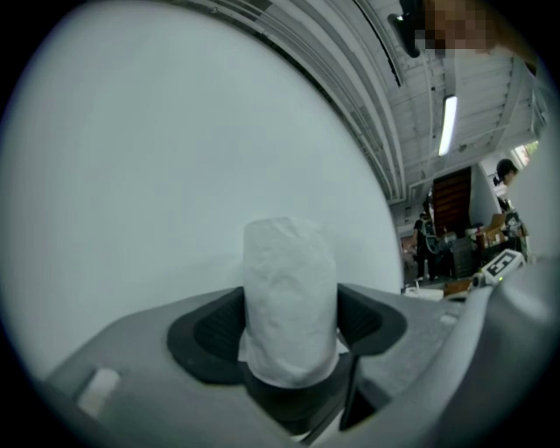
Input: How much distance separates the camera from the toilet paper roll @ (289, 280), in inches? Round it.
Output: Depth: 3 inches.
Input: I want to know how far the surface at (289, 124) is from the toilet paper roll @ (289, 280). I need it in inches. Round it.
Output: roughly 14 inches
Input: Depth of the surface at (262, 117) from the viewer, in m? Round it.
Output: Its depth is about 0.21 meters.
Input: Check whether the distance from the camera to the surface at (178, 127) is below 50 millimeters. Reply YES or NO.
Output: NO
